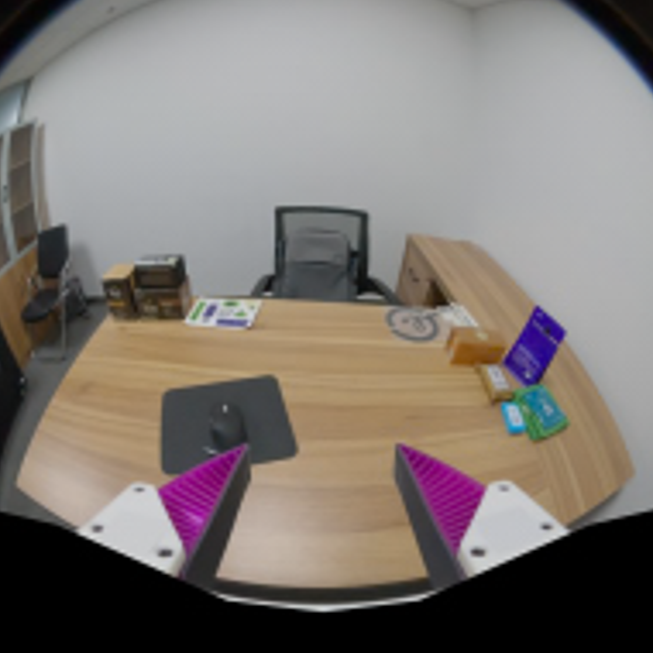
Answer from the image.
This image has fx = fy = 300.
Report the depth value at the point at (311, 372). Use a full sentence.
The point at (311, 372) has a depth from the camera of 671 mm.

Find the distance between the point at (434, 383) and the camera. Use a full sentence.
From the lens, the point at (434, 383) is about 673 mm away.

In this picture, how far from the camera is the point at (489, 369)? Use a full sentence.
The estimated depth of the point at (489, 369) from the camera is 675 mm.

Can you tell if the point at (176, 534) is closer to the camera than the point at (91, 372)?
yes

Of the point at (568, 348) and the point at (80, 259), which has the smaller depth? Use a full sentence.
Between the point at (568, 348) and the point at (80, 259), the one that comes first in depth is the point at (568, 348).

